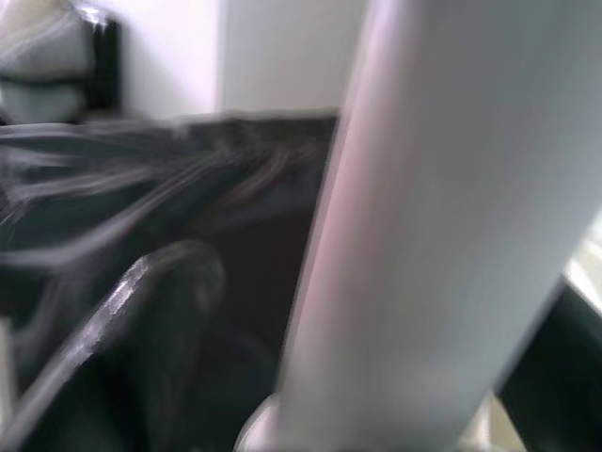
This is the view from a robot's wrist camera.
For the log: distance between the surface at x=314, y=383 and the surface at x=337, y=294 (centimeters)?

about 1.9 centimeters

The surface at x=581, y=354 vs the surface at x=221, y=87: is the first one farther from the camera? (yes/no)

no

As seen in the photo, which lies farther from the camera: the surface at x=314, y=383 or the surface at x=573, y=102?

the surface at x=314, y=383

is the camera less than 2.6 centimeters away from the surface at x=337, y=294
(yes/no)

no

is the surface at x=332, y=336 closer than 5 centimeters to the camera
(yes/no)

no

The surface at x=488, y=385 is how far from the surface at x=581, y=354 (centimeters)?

about 1.6 centimeters

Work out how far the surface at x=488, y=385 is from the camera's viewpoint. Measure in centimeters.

about 6.7 centimeters

